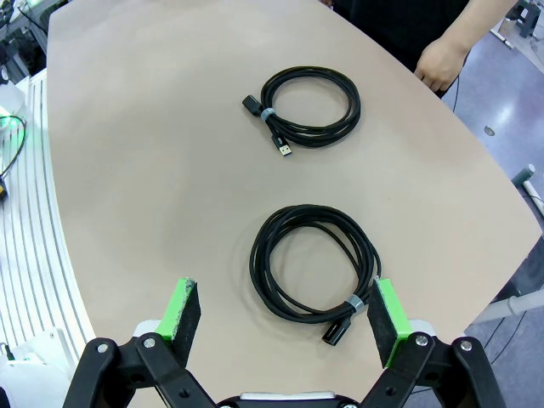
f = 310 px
farther from viewpoint the spot at pixel column 356, row 133 vs the spot at pixel column 123, row 236: the spot at pixel column 356, row 133
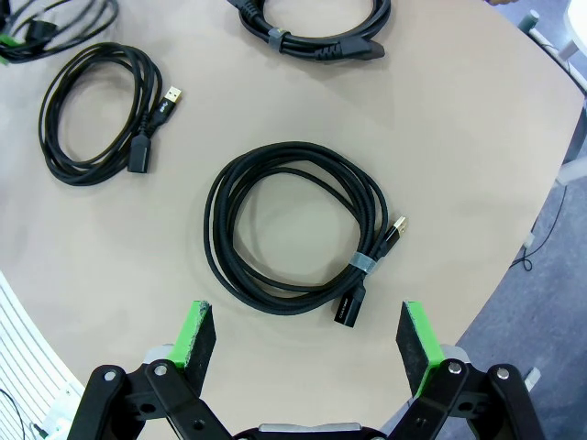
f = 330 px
farther from viewpoint the spot at pixel column 492, row 83 vs the spot at pixel column 481, row 354: the spot at pixel column 481, row 354
